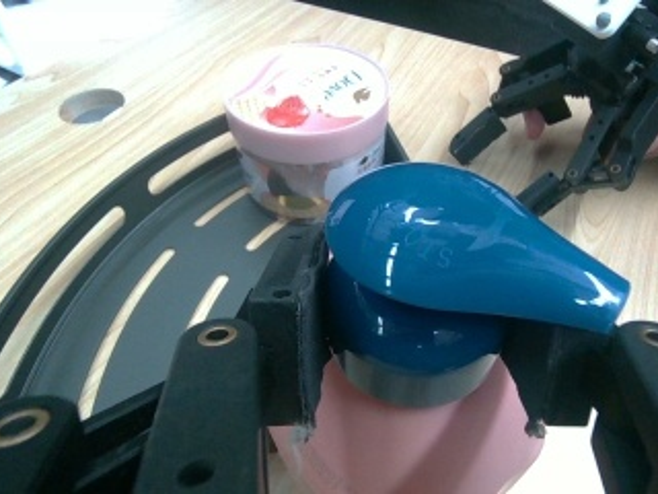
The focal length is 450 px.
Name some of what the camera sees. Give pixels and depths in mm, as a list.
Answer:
- bottle (412, 431): 97 mm

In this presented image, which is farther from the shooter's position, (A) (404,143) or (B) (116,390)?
(A) (404,143)

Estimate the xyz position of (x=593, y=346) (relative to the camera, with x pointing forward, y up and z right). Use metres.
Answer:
(0.074, -0.017, 0.046)

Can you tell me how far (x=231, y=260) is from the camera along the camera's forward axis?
0.27 m

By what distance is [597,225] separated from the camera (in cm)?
27.7

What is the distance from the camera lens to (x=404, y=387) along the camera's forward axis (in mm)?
88

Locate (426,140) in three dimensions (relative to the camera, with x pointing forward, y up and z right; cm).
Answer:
(33.8, 8.2, 7.6)

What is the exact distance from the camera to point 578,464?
0.19 metres

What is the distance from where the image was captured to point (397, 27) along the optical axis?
0.46 m

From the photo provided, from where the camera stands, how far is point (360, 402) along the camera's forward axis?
3.92 inches

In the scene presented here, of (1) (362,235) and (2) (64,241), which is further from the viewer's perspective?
(2) (64,241)

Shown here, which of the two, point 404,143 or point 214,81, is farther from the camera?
point 214,81

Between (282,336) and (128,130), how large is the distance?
0.34 m

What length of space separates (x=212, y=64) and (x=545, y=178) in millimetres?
315

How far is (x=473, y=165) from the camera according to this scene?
318 mm

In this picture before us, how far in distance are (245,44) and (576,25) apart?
12.35 inches

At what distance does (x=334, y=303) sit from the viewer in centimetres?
9.2

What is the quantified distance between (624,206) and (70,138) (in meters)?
0.41
